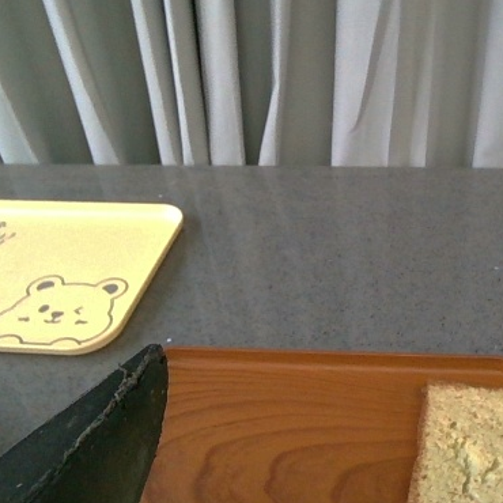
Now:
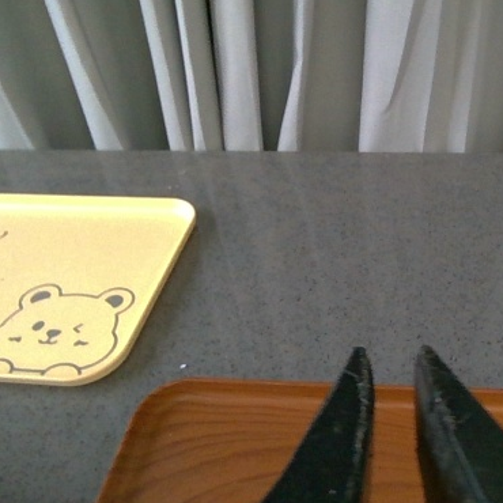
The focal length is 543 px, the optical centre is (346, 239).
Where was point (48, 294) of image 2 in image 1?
[52, 283]
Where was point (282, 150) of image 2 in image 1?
[262, 164]
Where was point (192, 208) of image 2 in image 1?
[180, 213]
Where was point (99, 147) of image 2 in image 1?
[97, 160]
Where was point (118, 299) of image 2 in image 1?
[114, 287]
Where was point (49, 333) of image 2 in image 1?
[53, 314]
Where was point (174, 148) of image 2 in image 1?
[165, 162]
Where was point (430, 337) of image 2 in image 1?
[381, 317]
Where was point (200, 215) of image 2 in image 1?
[187, 219]
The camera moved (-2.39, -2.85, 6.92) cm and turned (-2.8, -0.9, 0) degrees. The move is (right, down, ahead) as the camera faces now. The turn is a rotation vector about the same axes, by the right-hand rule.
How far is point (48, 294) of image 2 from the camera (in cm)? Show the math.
In image 1: (52, 283)
Lens distortion: small
Without the rotation = (52, 283) rotated by (2.8, 0.9, 0) degrees = (64, 256)
Shift in y = 256 - 294 = -38 px
Pixels from centre = 256 - 239 = 17 px
Depth = (focal length * move down - pixels from centre * move ahead) / shift = (543 * (-2.85) - 17 * 6.92) / (-38) = (-1547.55 - 117.64) / (-38) = -1665.19 / (-38) = 43.8 cm
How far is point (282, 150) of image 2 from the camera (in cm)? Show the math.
In image 1: (262, 164)
Lens distortion: small
Without the rotation = (262, 164) rotated by (2.8, 0.9, 0) degrees = (270, 137)
Shift in y = 137 - 150 = -13 px
Pixels from centre = 137 - 239 = -102 px
Depth = (focal length * move down - pixels from centre * move ahead) / shift = (543 * (-2.85) - (-102) * 6.92) / (-13) = (-1547.55 - (-705.84)) / (-13) = -841.71 / (-13) = 64.7 cm
